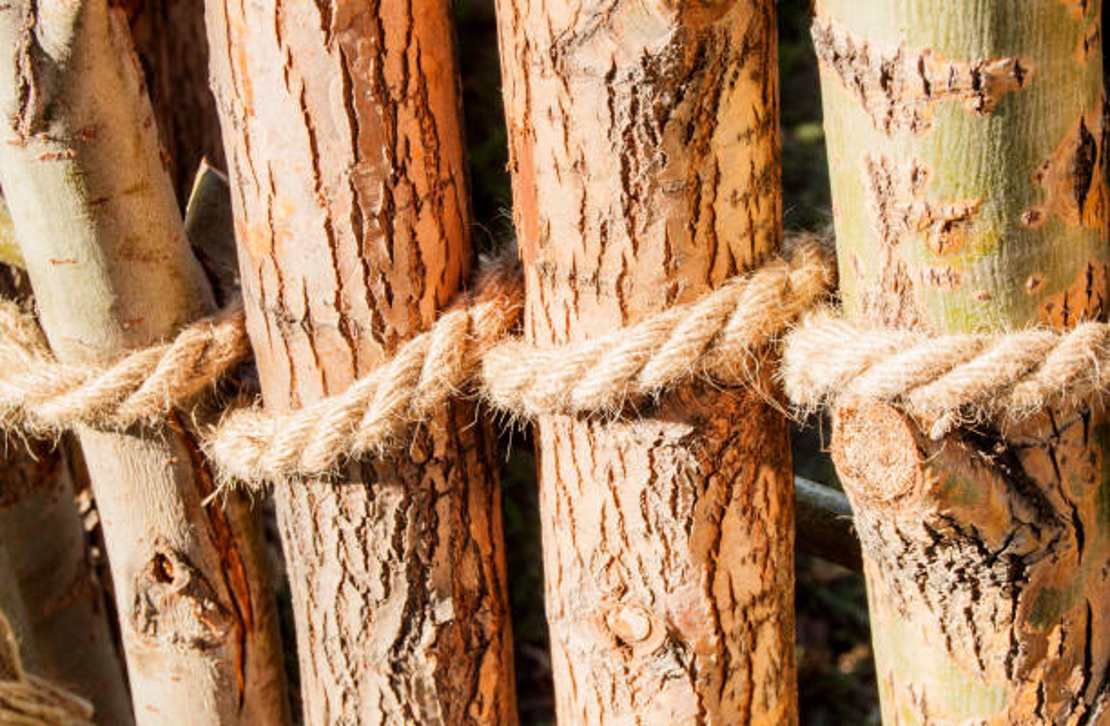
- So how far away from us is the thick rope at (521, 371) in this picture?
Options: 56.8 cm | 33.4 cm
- 56.8 cm
